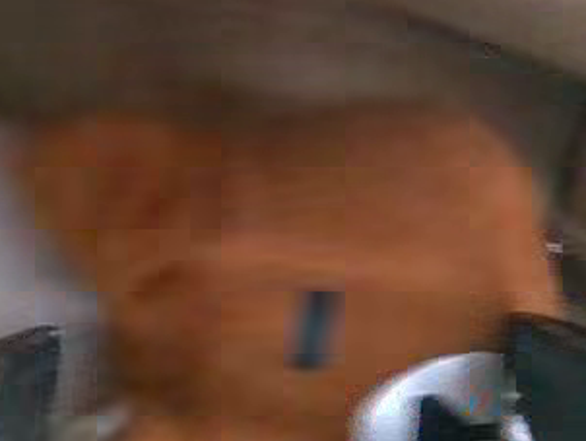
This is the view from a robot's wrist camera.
Prompt: Give me the range from the camera to the surface at (x=480, y=313). Use inches.
Response: 4.6 inches

Prompt: Q: distance between the surface at (x=154, y=344) and the brown toy at pixel (x=260, y=379)? Use inches.
Response: 0.6 inches

Prompt: In this picture, how far from the camera is the brown toy at pixel (x=260, y=379)? Use inches.
Response: 4.2 inches

Prompt: Give me the range from the camera to the surface at (x=404, y=251). Use inches.
Response: 4.4 inches

Prompt: Quick one: depth of the surface at (x=154, y=344)? Use inches.
Response: 4.2 inches

Prompt: i need the depth for the surface at (x=276, y=179)
Use inches.
Response: 4.4 inches

